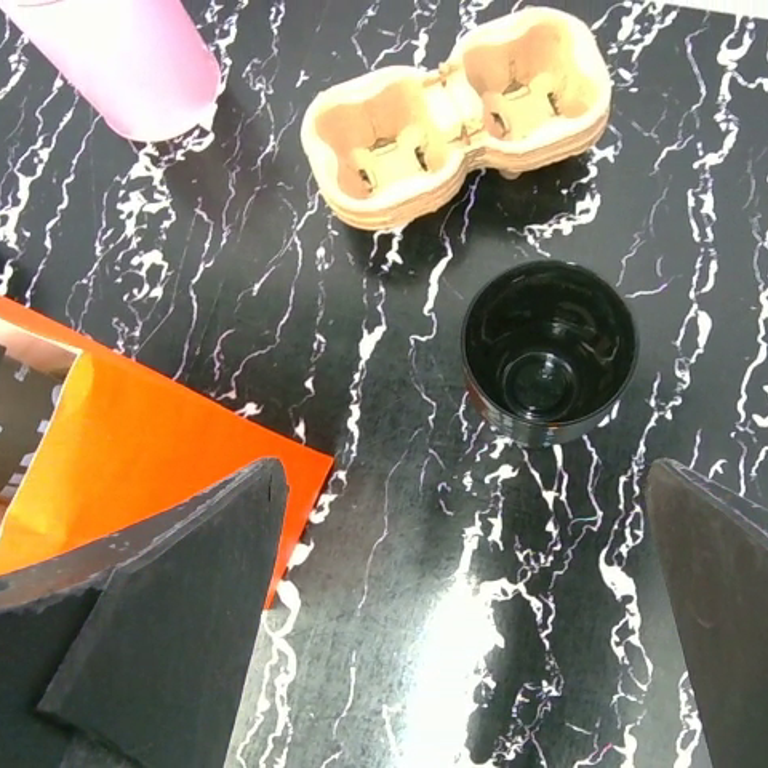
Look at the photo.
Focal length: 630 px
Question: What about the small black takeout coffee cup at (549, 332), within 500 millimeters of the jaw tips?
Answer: yes

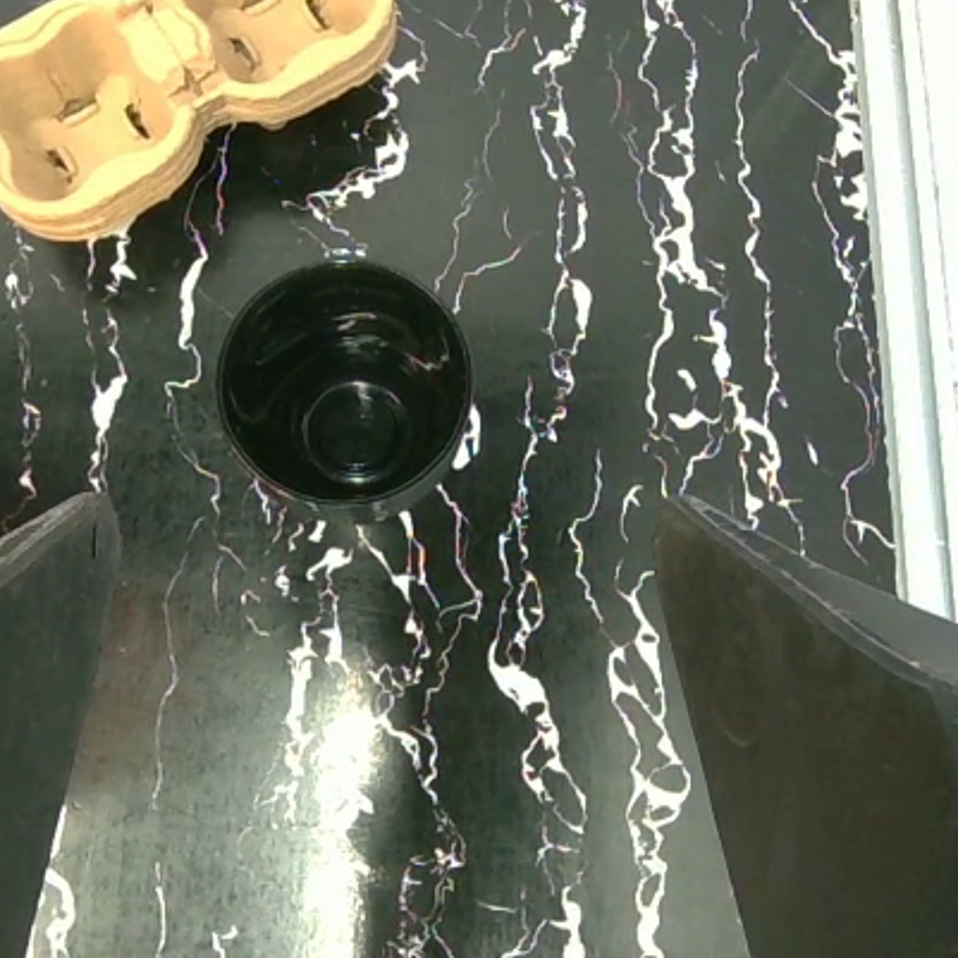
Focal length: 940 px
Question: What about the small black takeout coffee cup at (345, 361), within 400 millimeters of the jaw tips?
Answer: yes

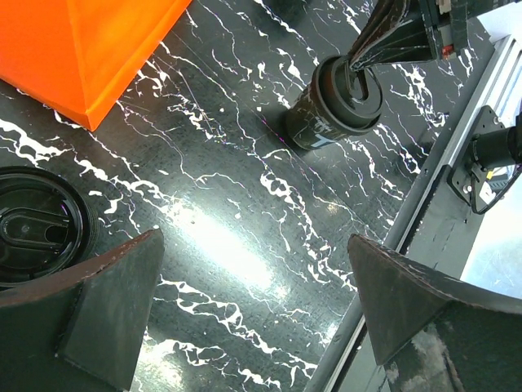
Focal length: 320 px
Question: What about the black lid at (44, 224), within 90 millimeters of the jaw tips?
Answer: no

